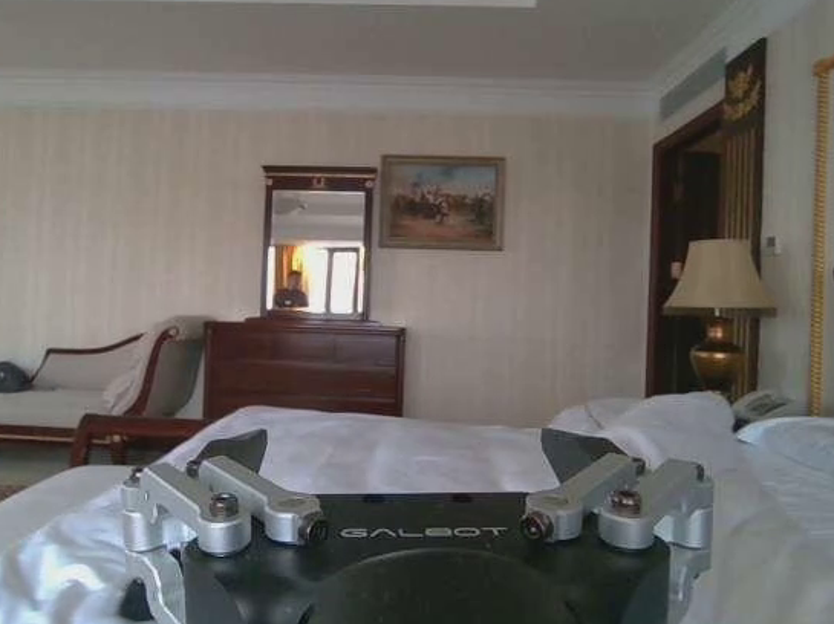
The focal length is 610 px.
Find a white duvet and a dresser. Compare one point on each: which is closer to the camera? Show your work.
White duvet: at (776, 600), depth: about 56.5 cm
Dresser: at (280, 363), depth: about 347.3 cm
Compare the depths: 56.5 < 347.3
Answer: white duvet
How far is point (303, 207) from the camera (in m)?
3.91
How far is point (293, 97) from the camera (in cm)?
395.8
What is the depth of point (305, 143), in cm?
395.4
